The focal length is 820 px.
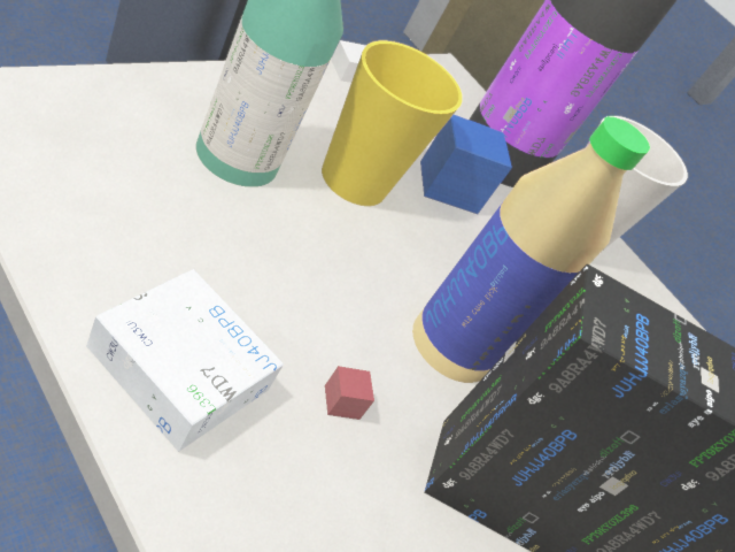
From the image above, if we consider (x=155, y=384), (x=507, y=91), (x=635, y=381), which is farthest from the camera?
(x=507, y=91)

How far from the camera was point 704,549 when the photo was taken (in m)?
0.454

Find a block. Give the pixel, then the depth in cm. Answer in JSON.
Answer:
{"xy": [349, 392], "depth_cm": 49.1}

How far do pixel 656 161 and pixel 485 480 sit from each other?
0.372 meters

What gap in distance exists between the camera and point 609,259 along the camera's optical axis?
0.756m

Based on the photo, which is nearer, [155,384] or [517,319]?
[155,384]

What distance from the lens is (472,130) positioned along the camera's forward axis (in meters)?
0.688

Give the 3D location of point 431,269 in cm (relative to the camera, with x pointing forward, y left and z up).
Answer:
(63.6, -4.9, 0.5)

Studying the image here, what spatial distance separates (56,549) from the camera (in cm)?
126.2

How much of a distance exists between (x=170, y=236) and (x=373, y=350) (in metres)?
0.157

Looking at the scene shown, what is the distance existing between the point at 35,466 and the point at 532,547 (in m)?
1.070

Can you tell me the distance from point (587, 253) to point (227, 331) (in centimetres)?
21.5

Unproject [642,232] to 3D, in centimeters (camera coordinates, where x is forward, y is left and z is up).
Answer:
(270.0, -89.5, 14.0)

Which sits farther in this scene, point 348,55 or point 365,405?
point 348,55

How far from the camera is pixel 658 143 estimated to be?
71.0 cm

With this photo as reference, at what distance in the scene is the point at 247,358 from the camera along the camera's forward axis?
18.30 inches

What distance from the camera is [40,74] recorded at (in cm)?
59.3

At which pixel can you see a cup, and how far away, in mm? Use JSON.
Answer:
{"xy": [386, 121], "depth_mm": 584}

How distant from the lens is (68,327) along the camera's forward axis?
0.462 m

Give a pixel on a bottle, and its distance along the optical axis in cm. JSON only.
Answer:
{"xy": [527, 254], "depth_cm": 48.9}
